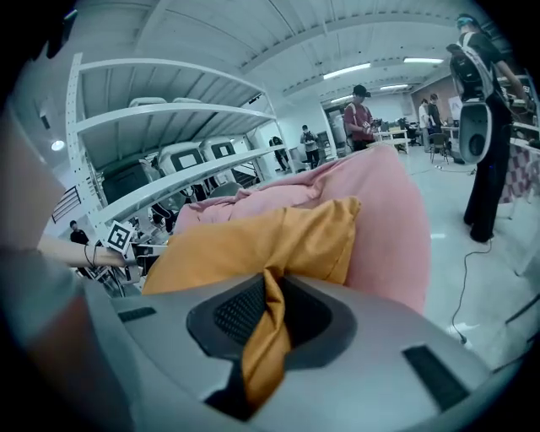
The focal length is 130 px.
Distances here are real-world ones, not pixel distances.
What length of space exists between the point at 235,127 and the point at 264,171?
87.1cm

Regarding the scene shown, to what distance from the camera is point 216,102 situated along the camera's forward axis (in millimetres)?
1216

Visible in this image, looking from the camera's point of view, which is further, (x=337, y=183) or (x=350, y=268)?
(x=337, y=183)

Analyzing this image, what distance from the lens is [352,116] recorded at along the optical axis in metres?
1.386

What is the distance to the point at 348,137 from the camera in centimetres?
163.3

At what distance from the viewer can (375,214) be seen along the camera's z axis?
0.358 ft

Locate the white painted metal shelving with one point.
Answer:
(168,114)

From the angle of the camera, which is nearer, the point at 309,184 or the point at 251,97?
the point at 309,184

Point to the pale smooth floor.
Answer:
(472, 245)

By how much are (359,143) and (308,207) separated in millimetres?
2080

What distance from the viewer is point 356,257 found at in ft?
0.369

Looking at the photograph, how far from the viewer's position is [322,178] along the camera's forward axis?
0.187 metres

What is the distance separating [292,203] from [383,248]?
14.1cm

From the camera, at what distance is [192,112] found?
0.660 m

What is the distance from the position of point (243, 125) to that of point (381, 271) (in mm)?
1795

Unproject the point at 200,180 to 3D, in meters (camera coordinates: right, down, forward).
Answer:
(-0.792, -0.354, 1.222)

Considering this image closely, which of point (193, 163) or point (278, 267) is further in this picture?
point (193, 163)

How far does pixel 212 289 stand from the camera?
70 millimetres

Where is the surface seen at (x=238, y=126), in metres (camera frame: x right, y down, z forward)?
(-0.446, -1.068, 1.351)
